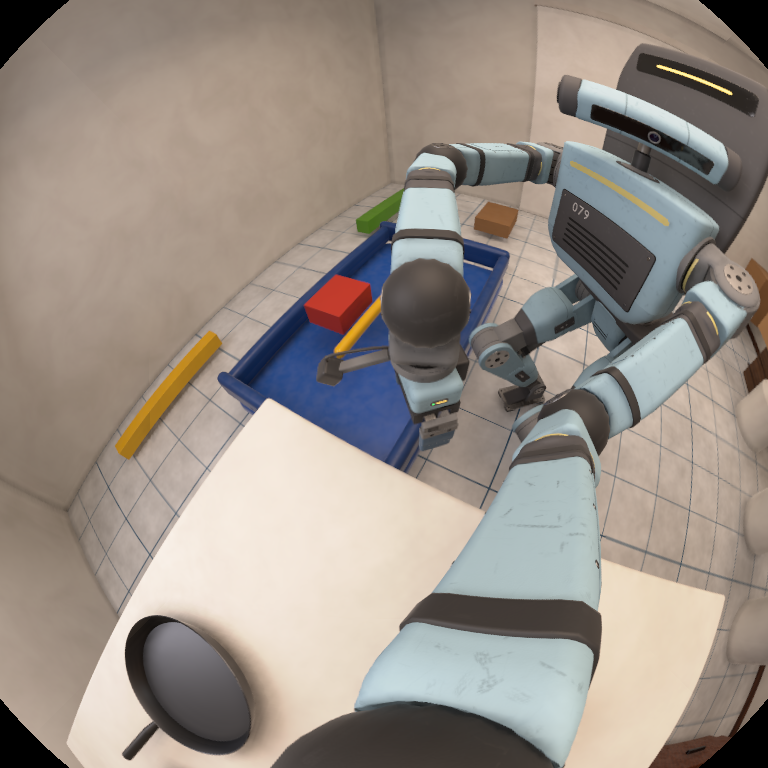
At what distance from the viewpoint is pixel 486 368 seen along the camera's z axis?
3.294ft

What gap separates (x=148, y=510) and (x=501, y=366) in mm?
1843

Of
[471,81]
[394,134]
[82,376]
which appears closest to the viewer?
[82,376]

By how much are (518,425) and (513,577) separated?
80.7 centimetres

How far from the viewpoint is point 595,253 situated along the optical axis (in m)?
0.49

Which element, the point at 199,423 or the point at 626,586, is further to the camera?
the point at 199,423

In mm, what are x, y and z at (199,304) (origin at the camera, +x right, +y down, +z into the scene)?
(-1305, -562, 1789)

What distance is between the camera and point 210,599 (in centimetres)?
32.4

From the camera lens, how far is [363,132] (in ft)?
7.58

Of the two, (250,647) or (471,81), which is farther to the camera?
(471,81)

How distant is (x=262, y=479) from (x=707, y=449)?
228.7cm

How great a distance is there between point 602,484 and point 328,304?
1459 mm

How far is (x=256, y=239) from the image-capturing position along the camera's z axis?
198.3 centimetres

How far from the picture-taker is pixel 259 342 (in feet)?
4.08

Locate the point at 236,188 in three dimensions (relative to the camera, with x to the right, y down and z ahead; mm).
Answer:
(-1027, -1361, 1596)

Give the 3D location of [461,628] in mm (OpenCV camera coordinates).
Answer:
(23, 73, 67)

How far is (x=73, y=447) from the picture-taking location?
1.14 meters

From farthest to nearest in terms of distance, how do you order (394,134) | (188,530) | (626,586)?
1. (394,134)
2. (188,530)
3. (626,586)

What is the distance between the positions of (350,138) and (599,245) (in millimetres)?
2845

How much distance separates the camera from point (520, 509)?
0.14m

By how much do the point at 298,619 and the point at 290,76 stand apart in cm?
290.0

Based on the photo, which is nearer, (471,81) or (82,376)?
(82,376)

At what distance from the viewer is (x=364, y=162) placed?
2575 millimetres
